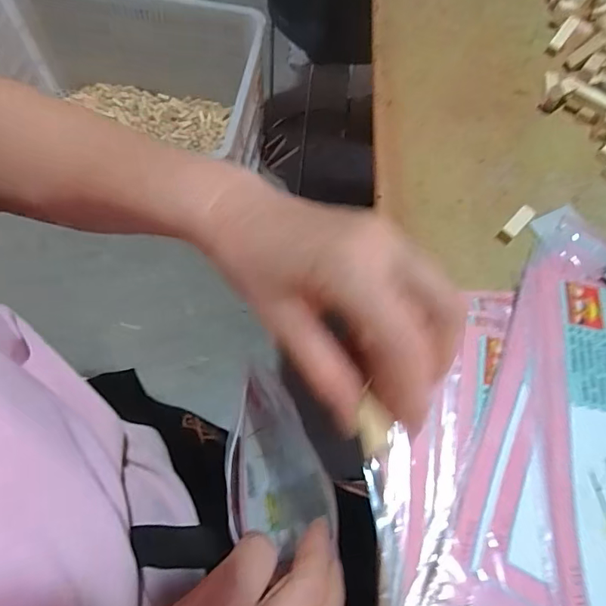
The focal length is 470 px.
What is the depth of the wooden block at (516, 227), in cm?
33.8
